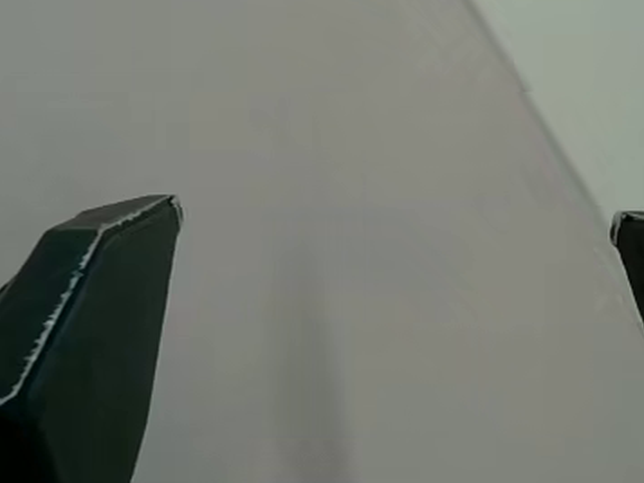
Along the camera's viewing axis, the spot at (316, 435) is 19 cm out.
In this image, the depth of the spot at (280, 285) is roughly 19 cm.
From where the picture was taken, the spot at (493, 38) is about 32 cm away.
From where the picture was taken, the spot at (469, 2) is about 32 cm away.
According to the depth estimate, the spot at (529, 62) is 33 cm from the camera.
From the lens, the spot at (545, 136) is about 32 cm away.
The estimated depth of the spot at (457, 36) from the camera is 30 cm.
